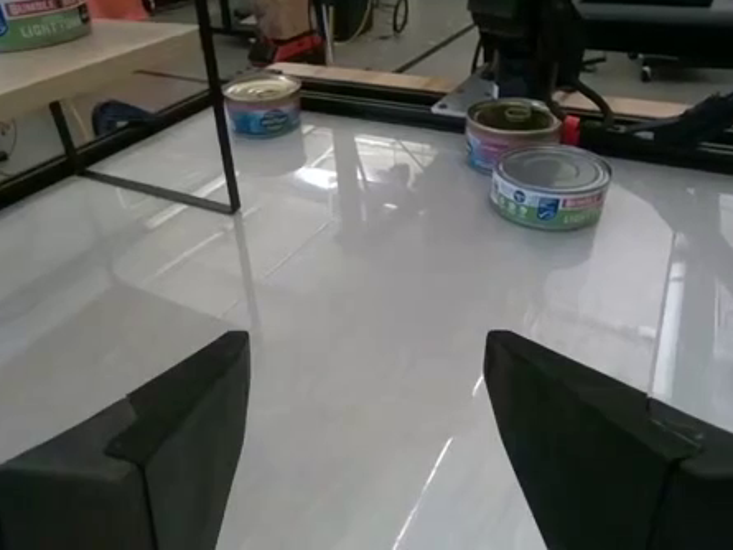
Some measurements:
The sideways and vertical offset from the gripper's axis to the gold-lidded tin at (511,122) is 6.3 inches right and 0.3 inches up.
For alignment with the flat-lidded grey tin at (549,178), the direction of travel is right.
The remaining forward travel before the fingers are even with the gold-lidded tin at (511,122) is 15.6 inches.
